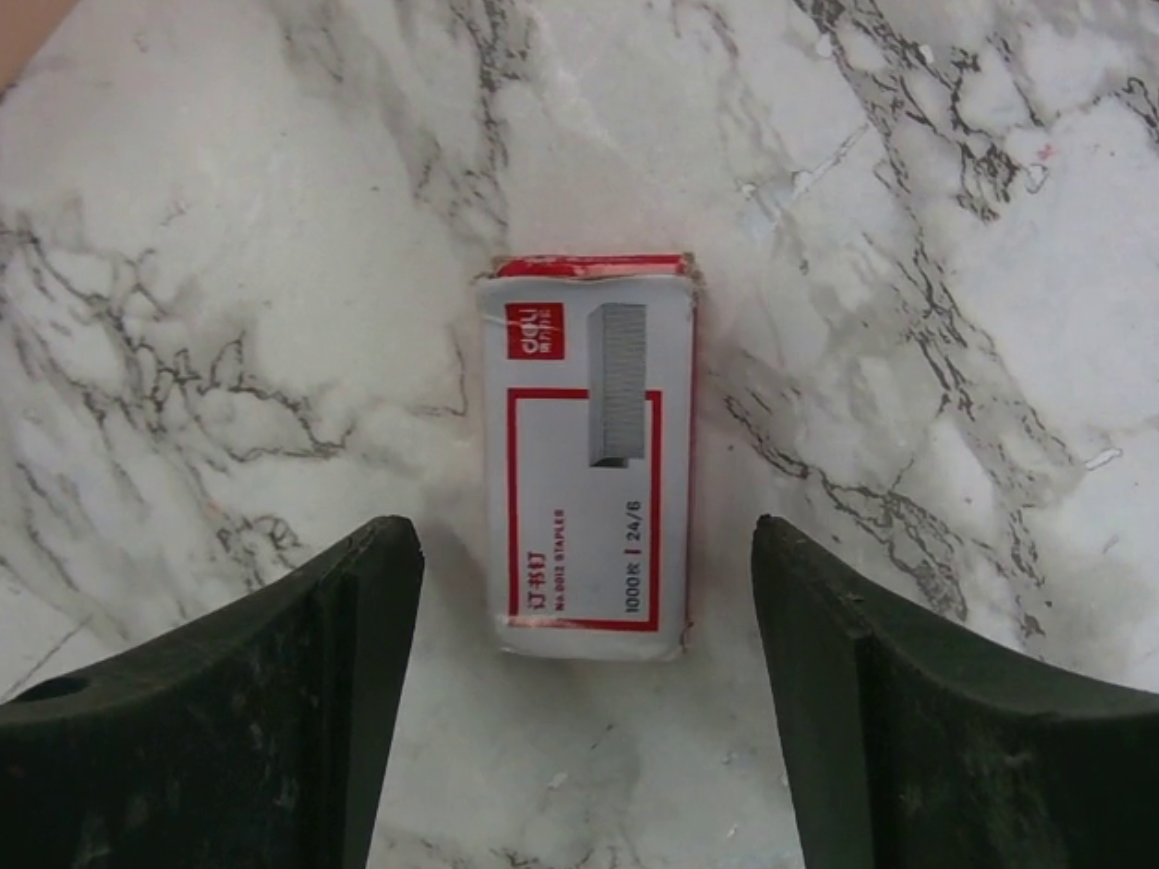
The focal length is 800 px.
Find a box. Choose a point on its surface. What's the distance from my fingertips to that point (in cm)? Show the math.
Where the fingertips would meet: pixel (581, 533), depth ≈ 14.9 cm
Box: pixel (585, 333), depth ≈ 13.6 cm
Ahead = object depth − fingertip depth = 13.6 − 14.9 = -1.3 cm
Right of the fingertips ≈ 0.1 cm
Down from the fingertips ≈ -3.5 cm
Distance = √(ahead² + right² + down²) = √((-1.3)² + 0.1² + (-3.5)²) = 3.7 cm
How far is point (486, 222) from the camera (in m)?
0.151
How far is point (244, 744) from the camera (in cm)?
7.9
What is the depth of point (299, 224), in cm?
15.4
